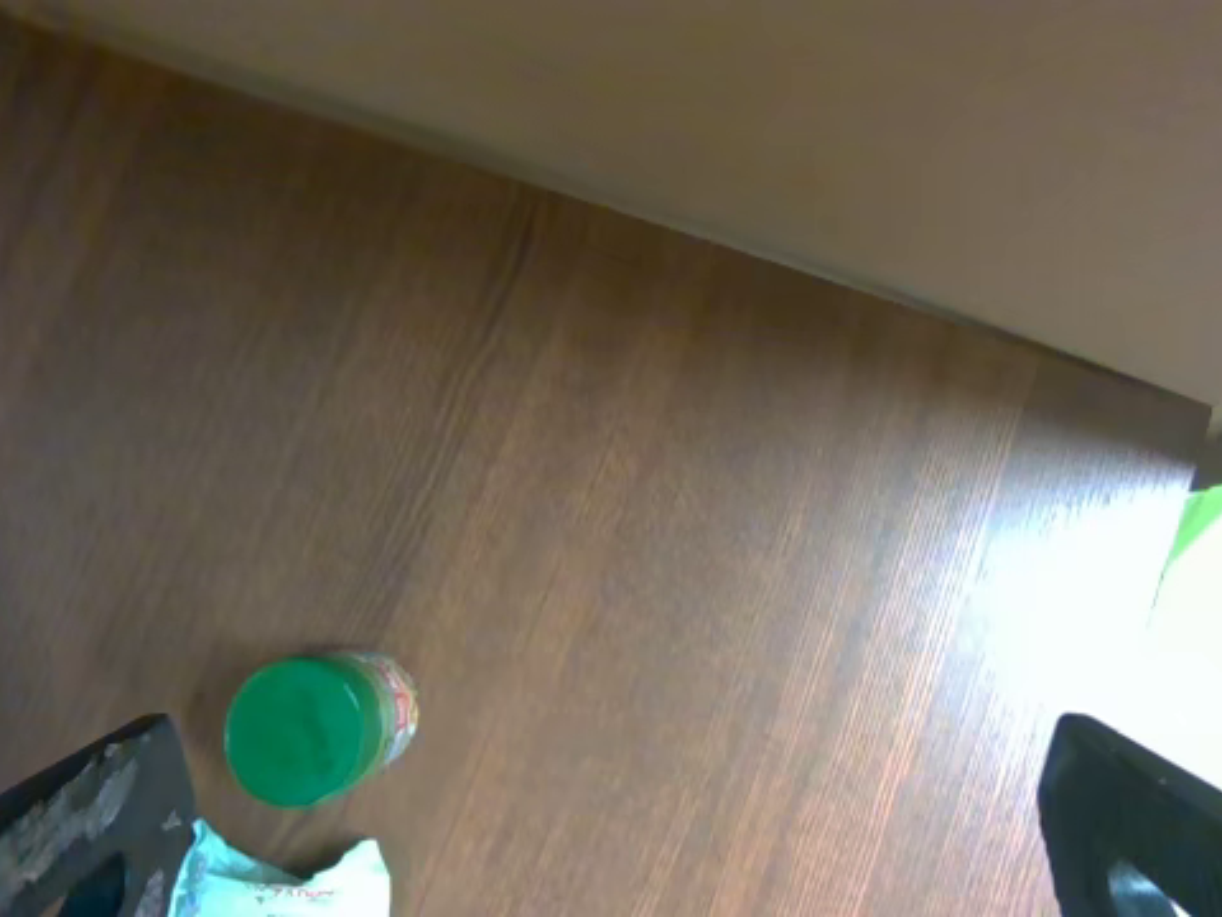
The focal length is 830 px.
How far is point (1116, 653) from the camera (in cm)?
43.3
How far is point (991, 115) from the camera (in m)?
0.305
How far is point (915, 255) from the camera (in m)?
0.419
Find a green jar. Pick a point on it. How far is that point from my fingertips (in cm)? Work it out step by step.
Where the fingertips would meet: pixel (619, 759), depth ~ 9.5 cm
Green jar: pixel (327, 709), depth ~ 37.3 cm
Ahead = object depth - fingertip depth = 37.3 - 9.5 = 27.8 cm
Right of the fingertips ~ -13.3 cm
Down from the fingertips ~ 8.0 cm
Total distance = sqrt(ahead**2 + right**2 + down**2) = sqrt(27.8**2 + (-13.3)**2 + 8.0**2) = 31.8 cm
